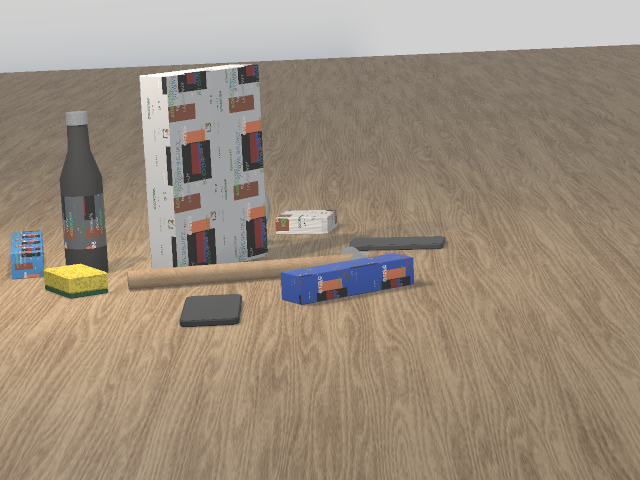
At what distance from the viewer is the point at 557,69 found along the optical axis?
18.872ft

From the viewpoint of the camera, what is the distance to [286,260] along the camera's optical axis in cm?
231.3

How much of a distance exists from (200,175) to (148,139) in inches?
3.53

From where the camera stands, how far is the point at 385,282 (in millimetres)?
2207

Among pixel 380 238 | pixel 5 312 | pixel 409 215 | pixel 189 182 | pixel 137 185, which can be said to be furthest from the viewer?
pixel 137 185

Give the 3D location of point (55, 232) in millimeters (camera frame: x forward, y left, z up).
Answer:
(2796, 437, 12)

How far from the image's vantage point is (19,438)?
1597mm

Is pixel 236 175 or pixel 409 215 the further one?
pixel 409 215

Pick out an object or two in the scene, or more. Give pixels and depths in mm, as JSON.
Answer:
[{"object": "sponge", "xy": [75, 281], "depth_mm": 2242}]

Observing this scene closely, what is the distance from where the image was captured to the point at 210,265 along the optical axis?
229.8cm

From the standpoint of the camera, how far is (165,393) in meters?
1.737

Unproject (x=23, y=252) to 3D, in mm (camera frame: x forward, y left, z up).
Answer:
(2397, 420, -18)

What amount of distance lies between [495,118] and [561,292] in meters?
2.160

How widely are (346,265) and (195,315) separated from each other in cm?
23.2

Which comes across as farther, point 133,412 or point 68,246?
point 68,246

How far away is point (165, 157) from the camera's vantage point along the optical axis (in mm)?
2321

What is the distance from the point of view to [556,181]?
10.224 feet

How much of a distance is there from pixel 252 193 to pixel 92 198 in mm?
235
